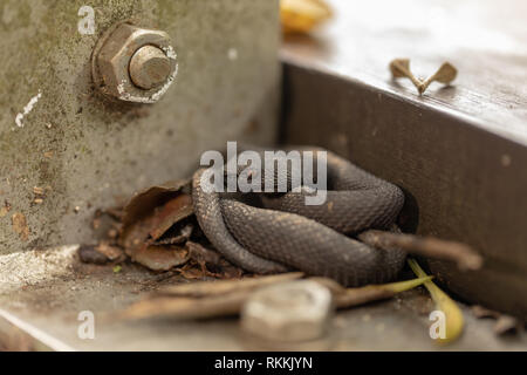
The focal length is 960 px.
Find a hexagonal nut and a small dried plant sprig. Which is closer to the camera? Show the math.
Hexagonal nut: pixel (288, 311), depth ≈ 29.3 cm
Small dried plant sprig: pixel (419, 83), depth ≈ 36.7 cm
Depths: 29.3 < 36.7
Answer: hexagonal nut
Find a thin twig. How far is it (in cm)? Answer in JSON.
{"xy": [425, 247], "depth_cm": 29.7}
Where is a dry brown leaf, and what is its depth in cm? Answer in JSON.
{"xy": [241, 291], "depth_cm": 31.1}
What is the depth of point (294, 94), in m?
0.444
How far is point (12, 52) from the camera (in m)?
0.330
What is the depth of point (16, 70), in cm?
33.3
